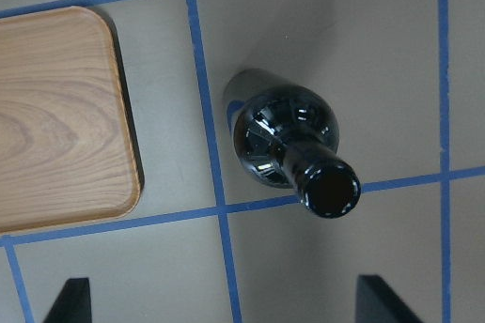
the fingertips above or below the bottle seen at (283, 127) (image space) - below
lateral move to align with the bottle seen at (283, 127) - right: 1.9 in
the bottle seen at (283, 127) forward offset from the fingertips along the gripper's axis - 4.8 in
